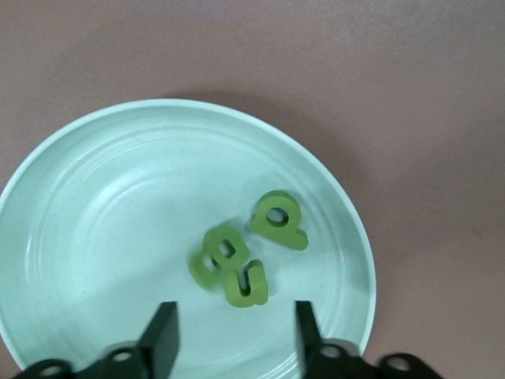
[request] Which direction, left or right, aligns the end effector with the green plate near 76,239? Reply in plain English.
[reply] Measured against the claw, the green plate near 76,239 lies left.
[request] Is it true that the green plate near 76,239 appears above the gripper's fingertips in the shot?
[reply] Yes.
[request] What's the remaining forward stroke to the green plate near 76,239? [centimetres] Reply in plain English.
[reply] Measured along the approach axis, the fingertips are short of the green plate near 76,239 by 4.8 centimetres.
